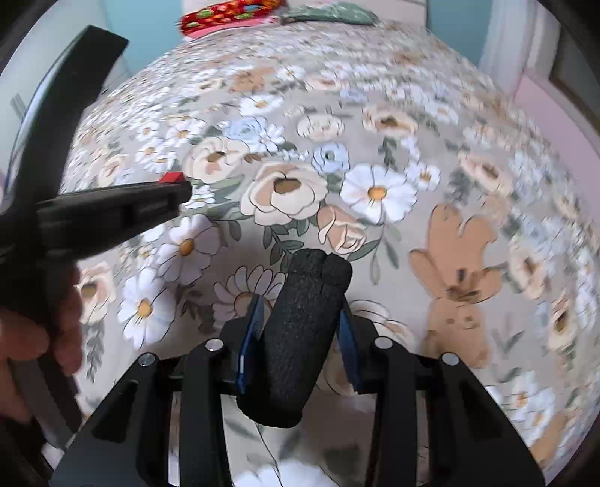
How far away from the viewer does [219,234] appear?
0.702 ft

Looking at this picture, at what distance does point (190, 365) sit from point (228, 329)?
2.7cm

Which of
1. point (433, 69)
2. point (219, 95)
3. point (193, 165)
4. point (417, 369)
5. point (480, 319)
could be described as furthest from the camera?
point (433, 69)

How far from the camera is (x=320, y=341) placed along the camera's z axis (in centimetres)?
8.9

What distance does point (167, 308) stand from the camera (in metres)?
0.181

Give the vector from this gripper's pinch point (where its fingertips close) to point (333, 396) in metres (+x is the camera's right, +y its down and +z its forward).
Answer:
(0.024, 0.070, 0.007)

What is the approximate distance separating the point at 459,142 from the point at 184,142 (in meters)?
0.416

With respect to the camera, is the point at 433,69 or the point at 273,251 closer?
the point at 273,251

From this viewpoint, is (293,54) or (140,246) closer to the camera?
(140,246)

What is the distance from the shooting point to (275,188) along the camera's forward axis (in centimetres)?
23.2

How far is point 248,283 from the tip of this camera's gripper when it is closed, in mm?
74

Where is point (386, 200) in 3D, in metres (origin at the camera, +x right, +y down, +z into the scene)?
(0.089, -0.045, 0.216)

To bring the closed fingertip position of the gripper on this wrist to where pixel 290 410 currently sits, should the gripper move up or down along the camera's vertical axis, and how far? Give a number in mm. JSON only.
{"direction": "down", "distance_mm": 33}

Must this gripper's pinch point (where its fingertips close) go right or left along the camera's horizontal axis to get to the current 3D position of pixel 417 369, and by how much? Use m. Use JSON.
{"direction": "right", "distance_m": 0.041}

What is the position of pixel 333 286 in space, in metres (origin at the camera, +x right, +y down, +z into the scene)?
(0.015, 0.017, 0.093)

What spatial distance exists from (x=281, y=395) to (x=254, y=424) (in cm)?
8.8

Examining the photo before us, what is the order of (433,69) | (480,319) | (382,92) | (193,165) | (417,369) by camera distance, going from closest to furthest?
(417,369), (480,319), (193,165), (382,92), (433,69)

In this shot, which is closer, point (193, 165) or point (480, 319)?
point (480, 319)

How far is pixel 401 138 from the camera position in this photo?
0.853ft

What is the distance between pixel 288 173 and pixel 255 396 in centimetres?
21.5

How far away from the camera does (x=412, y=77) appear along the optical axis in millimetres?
377

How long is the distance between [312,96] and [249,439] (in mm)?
446

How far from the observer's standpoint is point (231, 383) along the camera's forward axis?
63mm

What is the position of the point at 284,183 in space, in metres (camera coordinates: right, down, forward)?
(-0.013, -0.065, 0.235)

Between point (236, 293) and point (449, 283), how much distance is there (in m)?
0.183

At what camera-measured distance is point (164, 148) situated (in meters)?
0.292

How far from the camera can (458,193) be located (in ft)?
0.689
